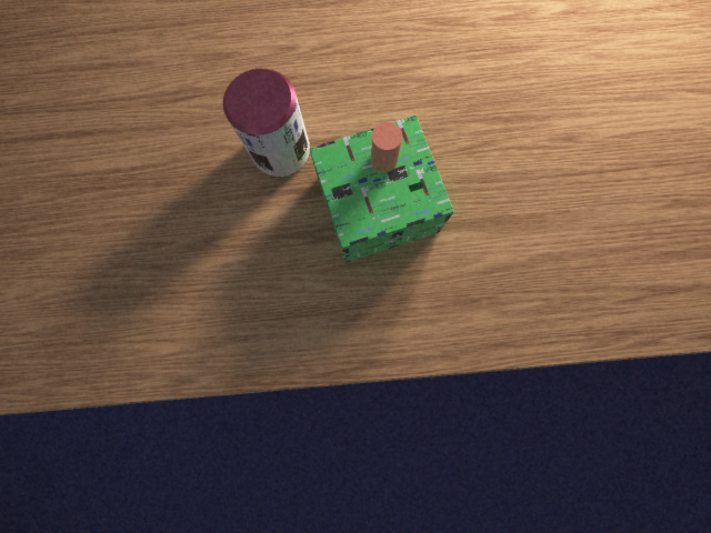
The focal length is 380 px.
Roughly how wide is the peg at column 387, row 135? 28 mm
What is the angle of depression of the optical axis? 80°
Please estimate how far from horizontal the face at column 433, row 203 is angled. 0°
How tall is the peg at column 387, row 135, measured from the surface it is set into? 49 mm
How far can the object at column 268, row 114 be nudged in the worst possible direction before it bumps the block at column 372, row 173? 23 mm
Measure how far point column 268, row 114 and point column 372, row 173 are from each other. 119 mm
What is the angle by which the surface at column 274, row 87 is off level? 0°
